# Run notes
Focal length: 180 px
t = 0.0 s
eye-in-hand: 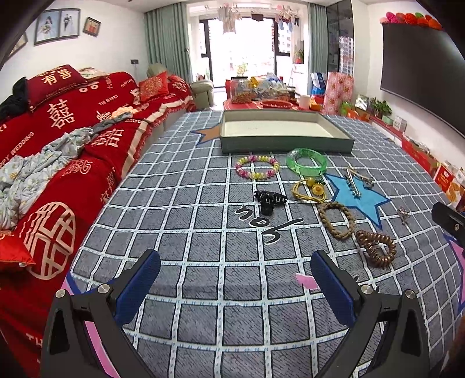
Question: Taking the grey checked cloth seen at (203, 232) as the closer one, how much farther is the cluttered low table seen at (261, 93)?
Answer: 102.2 centimetres

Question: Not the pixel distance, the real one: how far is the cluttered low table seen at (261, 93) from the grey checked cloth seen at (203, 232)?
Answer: 136.3 centimetres

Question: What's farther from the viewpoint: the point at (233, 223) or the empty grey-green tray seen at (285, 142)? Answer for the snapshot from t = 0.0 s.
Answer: the empty grey-green tray seen at (285, 142)

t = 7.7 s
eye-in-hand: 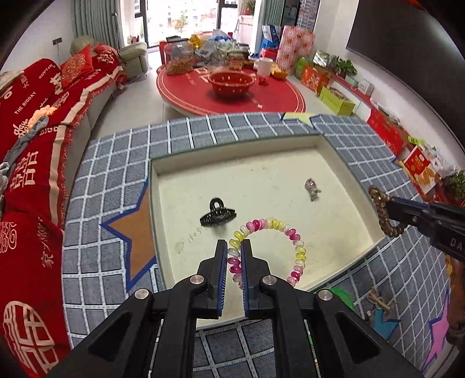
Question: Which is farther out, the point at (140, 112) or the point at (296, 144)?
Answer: the point at (140, 112)

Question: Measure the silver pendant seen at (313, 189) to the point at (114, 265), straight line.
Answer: 28.9 centimetres

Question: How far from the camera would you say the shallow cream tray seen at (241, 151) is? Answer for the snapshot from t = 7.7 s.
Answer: 26.1 centimetres

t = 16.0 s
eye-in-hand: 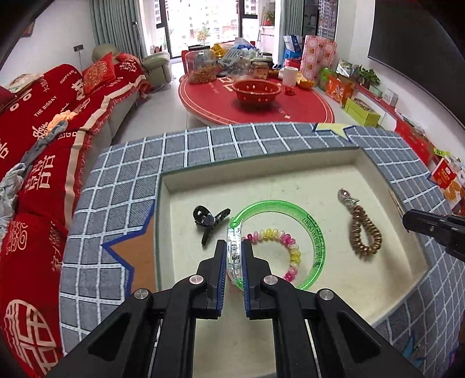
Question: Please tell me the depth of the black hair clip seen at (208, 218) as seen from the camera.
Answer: 17.1 centimetres

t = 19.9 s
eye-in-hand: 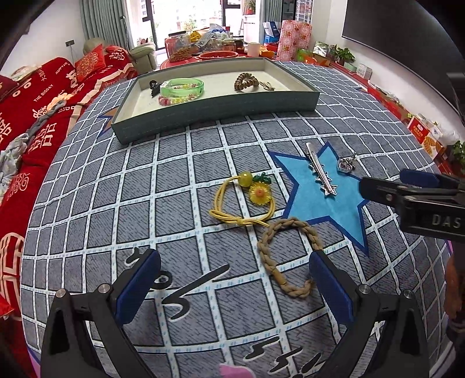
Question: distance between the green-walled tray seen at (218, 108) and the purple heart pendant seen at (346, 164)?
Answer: 16.4 centimetres

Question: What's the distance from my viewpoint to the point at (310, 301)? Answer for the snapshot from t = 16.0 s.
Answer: 6.4 centimetres

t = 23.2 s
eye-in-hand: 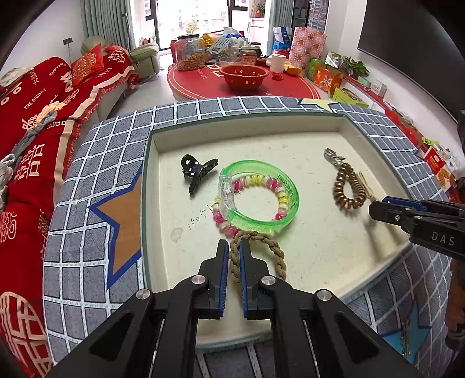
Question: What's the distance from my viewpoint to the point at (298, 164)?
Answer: 19.9 centimetres

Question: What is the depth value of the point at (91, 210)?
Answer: 16.1 centimetres

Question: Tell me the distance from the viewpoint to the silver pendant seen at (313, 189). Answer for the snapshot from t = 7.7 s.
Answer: 24.5 centimetres

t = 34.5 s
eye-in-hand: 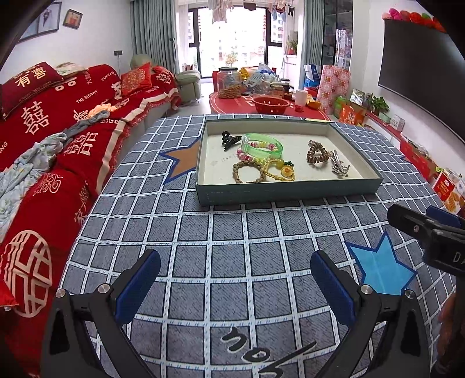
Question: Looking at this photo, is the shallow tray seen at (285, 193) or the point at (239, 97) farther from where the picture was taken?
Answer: the point at (239, 97)

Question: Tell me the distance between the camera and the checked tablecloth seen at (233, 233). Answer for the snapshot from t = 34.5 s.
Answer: 19.7 centimetres

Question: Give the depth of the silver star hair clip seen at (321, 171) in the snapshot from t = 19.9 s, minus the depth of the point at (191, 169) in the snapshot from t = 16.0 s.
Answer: -3.5 centimetres

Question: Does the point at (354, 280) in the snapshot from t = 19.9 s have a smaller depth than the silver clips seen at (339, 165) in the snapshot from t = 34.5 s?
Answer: yes

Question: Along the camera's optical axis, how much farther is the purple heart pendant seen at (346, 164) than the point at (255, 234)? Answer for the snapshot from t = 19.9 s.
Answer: 3.8 centimetres

